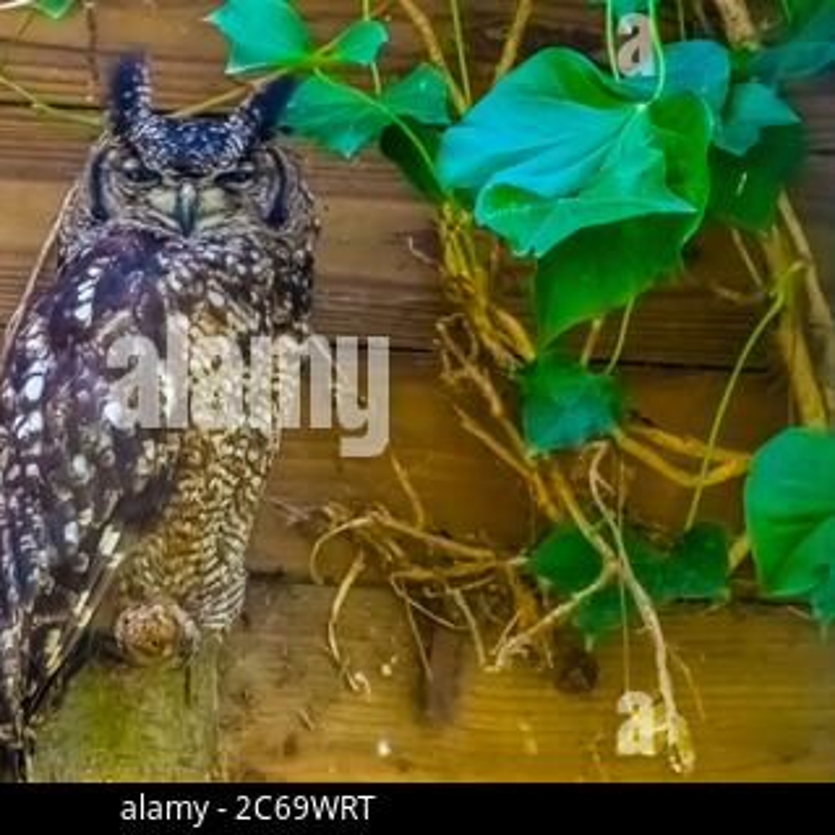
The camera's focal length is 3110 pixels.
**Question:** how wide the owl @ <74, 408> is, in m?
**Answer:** 0.170

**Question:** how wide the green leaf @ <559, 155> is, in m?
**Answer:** 0.139

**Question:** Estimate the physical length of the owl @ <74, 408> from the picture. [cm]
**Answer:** 44.0

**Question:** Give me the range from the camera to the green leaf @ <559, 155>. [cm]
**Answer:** 165.0

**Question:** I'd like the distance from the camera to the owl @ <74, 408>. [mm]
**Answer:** 1835

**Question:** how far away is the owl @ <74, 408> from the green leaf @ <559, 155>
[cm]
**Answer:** 35.2

